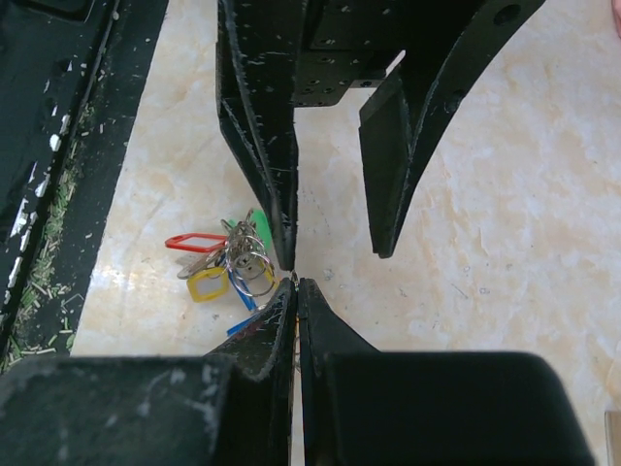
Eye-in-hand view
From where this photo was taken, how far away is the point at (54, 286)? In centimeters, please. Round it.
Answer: 26
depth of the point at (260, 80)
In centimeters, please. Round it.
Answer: 11
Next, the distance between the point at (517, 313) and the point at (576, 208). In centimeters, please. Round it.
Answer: 14
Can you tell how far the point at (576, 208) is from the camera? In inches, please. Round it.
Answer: 15
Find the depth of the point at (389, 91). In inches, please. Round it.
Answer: 6
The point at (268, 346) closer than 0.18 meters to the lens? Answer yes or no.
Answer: yes
